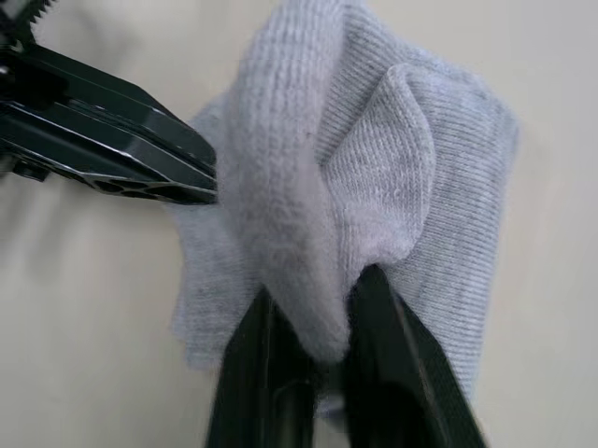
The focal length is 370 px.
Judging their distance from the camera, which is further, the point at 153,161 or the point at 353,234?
the point at 153,161

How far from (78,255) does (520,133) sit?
15.8cm

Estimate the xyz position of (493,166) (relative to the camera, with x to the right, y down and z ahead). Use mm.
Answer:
(52, -14, 96)

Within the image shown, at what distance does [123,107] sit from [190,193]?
0.107 feet

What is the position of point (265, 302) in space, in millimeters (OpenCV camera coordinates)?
(-6, 15, 67)

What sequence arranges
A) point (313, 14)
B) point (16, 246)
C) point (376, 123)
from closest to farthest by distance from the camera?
point (313, 14), point (376, 123), point (16, 246)

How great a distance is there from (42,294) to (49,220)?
0.101ft

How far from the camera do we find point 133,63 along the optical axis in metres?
0.164

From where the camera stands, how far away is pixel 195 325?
0.342 ft

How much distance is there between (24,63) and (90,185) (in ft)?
0.129

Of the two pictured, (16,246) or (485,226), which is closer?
(485,226)

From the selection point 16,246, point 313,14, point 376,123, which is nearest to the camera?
point 313,14

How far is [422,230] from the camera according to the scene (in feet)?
0.299

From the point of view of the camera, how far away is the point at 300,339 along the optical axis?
62 millimetres

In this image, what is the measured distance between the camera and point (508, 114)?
0.099 m

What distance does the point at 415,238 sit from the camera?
0.294 feet

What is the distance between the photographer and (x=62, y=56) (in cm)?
11.2

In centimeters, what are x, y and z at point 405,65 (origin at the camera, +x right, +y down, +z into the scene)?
(2.6, -3.8, 8.9)

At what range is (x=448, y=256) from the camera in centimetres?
9.1

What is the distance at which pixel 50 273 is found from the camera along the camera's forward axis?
14.5cm

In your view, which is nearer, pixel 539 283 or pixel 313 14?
pixel 313 14

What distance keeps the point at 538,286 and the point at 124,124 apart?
0.408 ft

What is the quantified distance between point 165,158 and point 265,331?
7.3 cm
